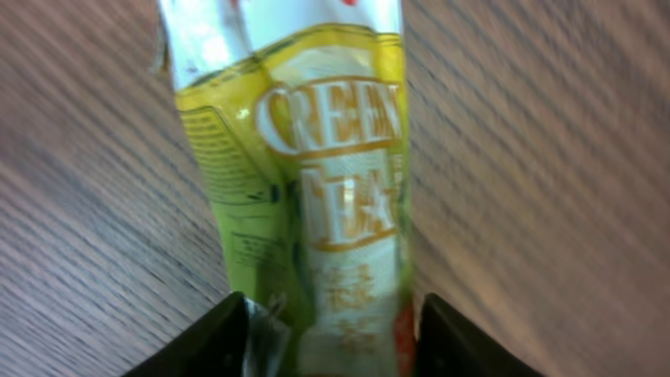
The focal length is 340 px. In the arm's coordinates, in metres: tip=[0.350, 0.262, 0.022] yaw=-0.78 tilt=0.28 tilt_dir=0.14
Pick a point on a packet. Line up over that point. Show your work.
Packet: at (287, 67)
Spot straight below the gripper: (331, 311)
Error right in the image ≈ -0.011 m
Error up in the image ≈ 0.062 m
Image right, in the arm's axes = (cos(yaw), sin(yaw)) = (cos(-0.78), sin(-0.78)) = (0.711, -0.703)
Image up, in the arm's axes = (-sin(yaw), cos(yaw)) = (0.703, 0.711)
Move = error right × image right + error up × image up = -0.011 × (0.711, -0.703) + 0.062 × (0.703, 0.711) = (0.036, 0.052) m
Goal = tip + move = (0.350, 0.262) + (0.036, 0.052) = (0.386, 0.314) m
Distance to move = √(0.036² + 0.052²) = 0.063 m
Lined up to begin with (within 0.02 m)? 0.063 ≥ 0.02, so no
